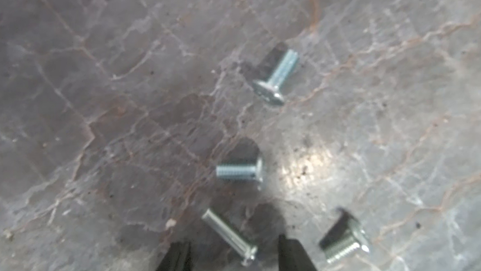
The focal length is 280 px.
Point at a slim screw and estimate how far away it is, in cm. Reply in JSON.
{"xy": [227, 170], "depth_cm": 9.1}
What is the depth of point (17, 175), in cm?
8.6
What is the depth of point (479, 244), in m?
0.108
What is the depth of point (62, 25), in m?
0.079
